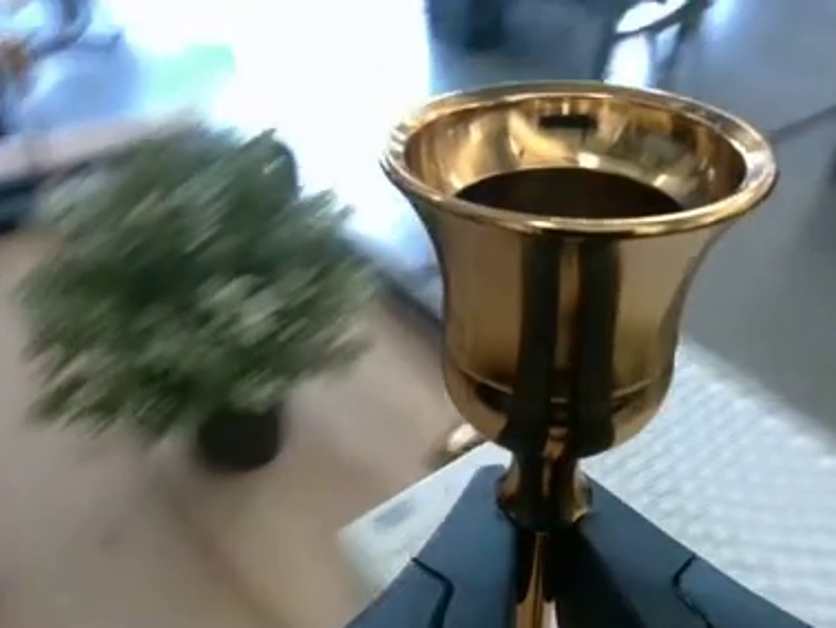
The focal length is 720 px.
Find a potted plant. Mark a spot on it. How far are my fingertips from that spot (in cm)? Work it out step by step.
Where the fingertips would meet: pixel (545, 509), depth ~ 10.9 cm
Potted plant: pixel (197, 292), depth ~ 34.6 cm
Ahead = object depth - fingertip depth = 34.6 - 10.9 = 23.7 cm
Right of the fingertips ~ -14.4 cm
Down from the fingertips ~ -6.4 cm
Distance = sqrt(ahead**2 + right**2 + down**2) = sqrt(23.7**2 + (-14.4)**2 + (-6.4)**2) = 28.5 cm
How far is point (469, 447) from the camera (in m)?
0.519
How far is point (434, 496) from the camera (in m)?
0.312
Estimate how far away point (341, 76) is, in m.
3.224
